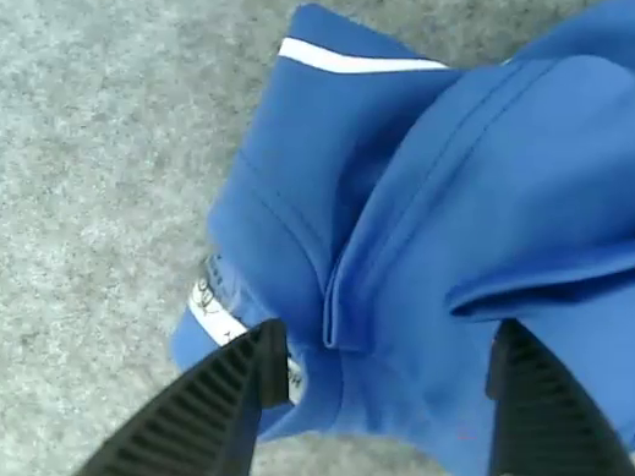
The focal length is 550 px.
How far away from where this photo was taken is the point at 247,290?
150 mm

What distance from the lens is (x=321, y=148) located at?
0.148 metres

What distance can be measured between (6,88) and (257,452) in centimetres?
15.1

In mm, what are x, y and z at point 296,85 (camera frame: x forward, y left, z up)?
(148, 6, 41)

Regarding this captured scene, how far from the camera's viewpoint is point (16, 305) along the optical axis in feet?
0.638

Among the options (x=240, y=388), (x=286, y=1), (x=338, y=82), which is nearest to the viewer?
(x=240, y=388)

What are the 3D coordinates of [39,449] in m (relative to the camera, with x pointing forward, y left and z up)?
(0.200, 0.100, -0.077)

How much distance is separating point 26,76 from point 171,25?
0.170 feet

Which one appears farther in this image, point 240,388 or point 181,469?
point 240,388

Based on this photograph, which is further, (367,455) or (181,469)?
(367,455)

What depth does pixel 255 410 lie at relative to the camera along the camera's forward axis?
0.114 meters

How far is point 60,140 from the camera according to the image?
7.35 inches

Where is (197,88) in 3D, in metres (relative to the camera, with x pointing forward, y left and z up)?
(0.182, 0.039, 0.049)

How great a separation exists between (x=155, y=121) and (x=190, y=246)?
43mm

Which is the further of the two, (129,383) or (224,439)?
(129,383)

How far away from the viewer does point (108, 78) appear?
18.3 centimetres

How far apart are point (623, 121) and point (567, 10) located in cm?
5.9

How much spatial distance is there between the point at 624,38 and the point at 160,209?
150 mm

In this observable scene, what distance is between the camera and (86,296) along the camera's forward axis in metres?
0.192

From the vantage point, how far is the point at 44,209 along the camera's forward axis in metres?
0.190

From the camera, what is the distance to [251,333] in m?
0.124

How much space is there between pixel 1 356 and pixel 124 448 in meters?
0.135

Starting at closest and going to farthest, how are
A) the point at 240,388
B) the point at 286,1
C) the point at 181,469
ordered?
1. the point at 181,469
2. the point at 240,388
3. the point at 286,1
